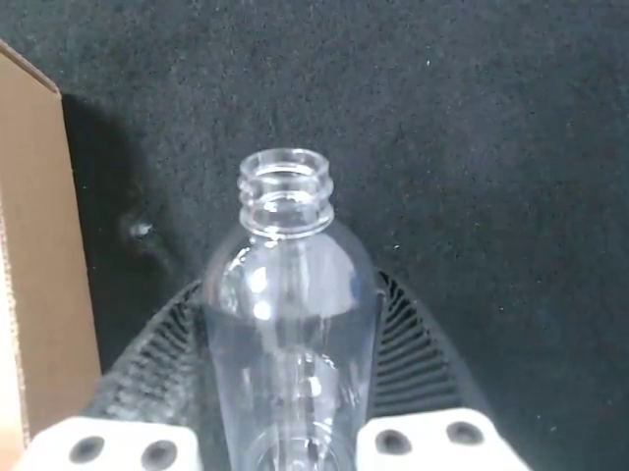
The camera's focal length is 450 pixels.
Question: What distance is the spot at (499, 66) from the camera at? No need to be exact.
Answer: ~19 cm

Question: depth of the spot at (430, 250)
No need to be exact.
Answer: ~18 cm

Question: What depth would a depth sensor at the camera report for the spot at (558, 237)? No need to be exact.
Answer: ~17 cm

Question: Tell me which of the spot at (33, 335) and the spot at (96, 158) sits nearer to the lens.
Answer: the spot at (33, 335)

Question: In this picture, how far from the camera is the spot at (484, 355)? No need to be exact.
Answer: ~17 cm

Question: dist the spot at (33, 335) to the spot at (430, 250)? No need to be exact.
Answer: ~14 cm

